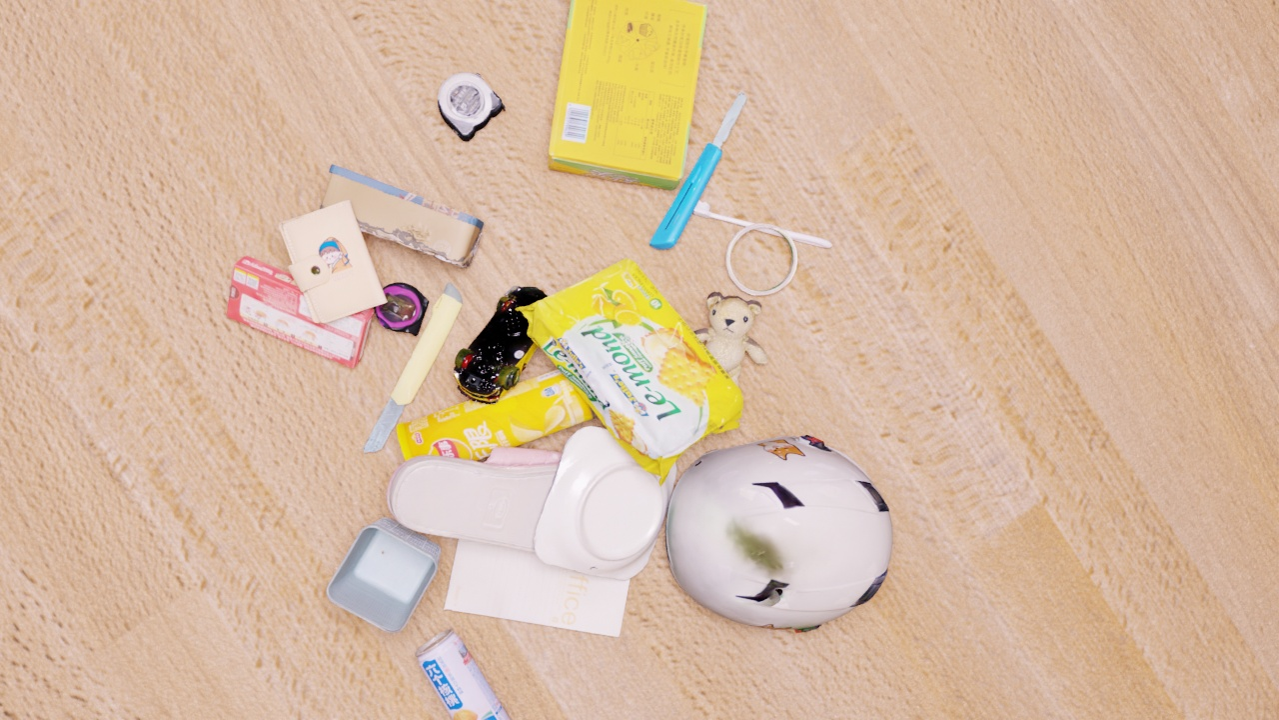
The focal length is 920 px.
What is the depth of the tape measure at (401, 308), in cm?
104.1
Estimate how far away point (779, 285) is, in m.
1.090
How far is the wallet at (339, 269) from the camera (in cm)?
97.1
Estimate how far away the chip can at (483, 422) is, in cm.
103.6
